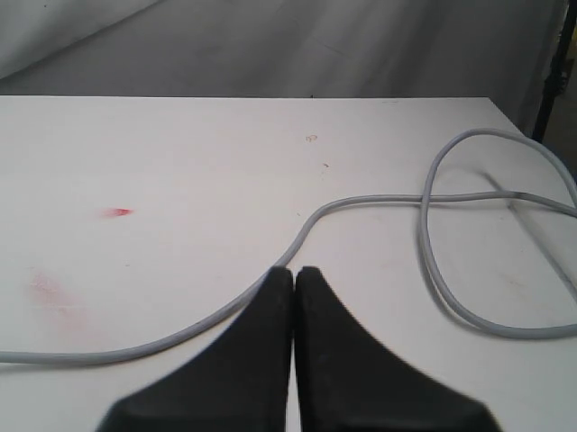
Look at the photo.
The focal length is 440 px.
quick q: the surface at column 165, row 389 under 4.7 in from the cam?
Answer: Yes
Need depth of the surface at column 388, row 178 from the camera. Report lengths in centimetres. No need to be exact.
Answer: Close to 49 cm.
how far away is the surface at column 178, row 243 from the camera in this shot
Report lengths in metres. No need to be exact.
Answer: Depth: 0.40 m.
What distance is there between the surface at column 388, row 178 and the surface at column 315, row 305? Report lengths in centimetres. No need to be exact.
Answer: ~41 cm
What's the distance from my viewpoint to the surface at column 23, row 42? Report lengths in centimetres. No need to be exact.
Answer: Looks like 88 cm.
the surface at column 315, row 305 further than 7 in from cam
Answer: No
